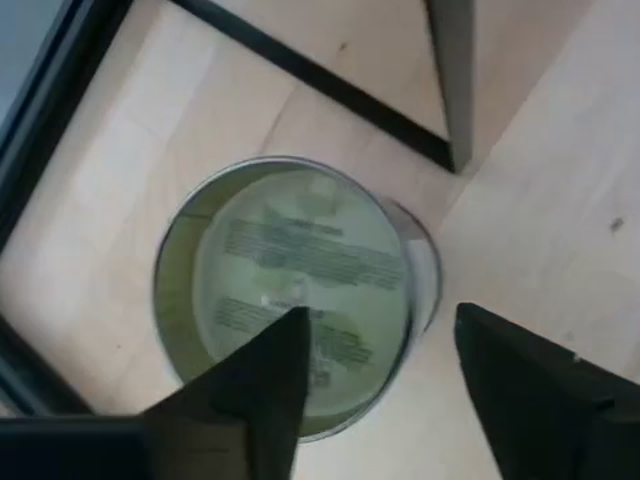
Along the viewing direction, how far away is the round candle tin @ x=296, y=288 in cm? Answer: 11.8
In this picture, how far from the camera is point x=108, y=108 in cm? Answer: 25.2
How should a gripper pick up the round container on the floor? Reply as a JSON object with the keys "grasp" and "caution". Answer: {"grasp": "Pinch the thin wall at the rim, with one finger inside and one outside, then lift straight up.", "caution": "Close gently and keep clear of the dark bar and upright beside it."}
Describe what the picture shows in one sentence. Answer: Seen from above past two dark gripper fingers, a round metal-rimmed container with a pale greenish printed disc inside sits on a light wood surface, near dark bars and a grey upright.
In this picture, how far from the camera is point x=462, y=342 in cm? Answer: 10.0
